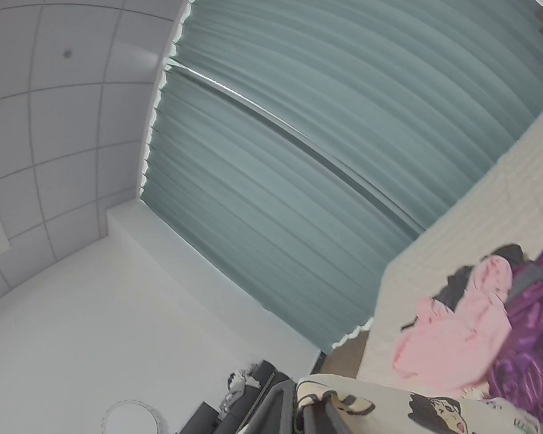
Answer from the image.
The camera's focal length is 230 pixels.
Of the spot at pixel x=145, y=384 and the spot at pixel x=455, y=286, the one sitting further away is the spot at pixel x=145, y=384.
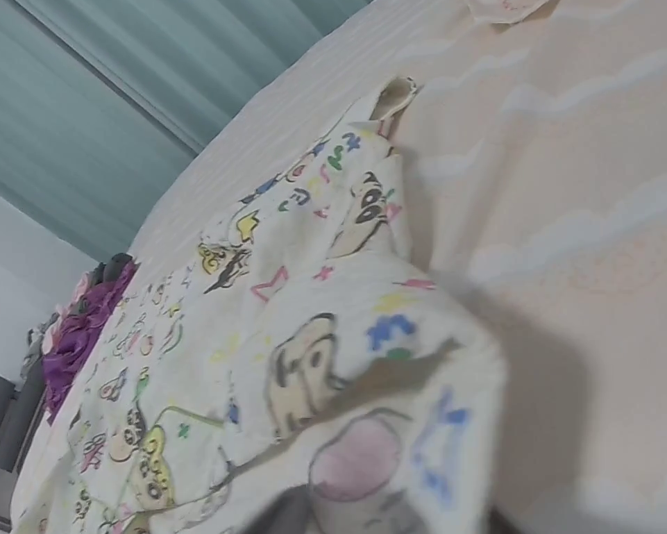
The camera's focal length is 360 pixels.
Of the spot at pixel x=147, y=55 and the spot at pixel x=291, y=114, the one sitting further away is the spot at pixel x=147, y=55.
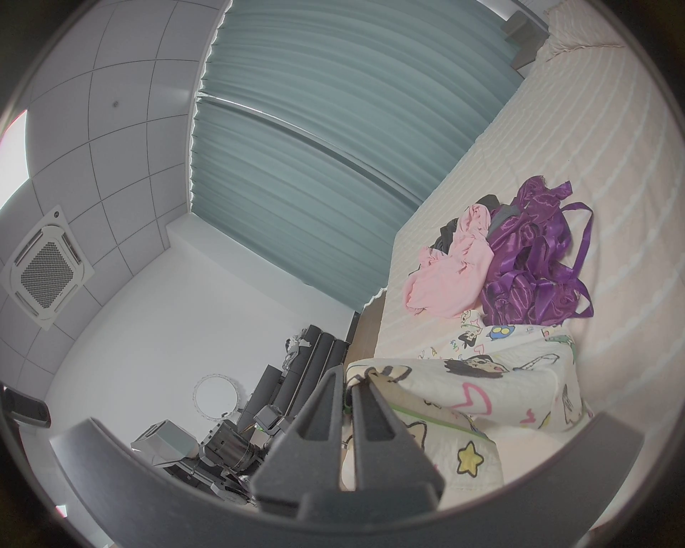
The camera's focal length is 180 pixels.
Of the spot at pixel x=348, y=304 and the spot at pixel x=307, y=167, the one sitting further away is the spot at pixel x=348, y=304.
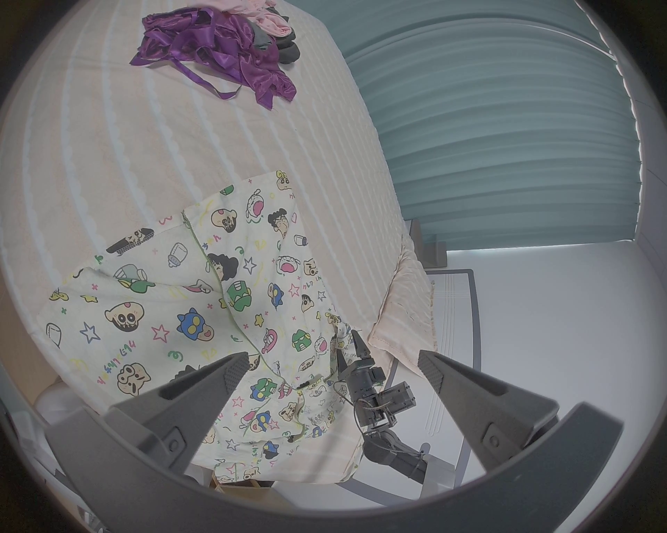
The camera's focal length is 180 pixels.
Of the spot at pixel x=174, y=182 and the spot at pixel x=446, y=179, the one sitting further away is the spot at pixel x=446, y=179.
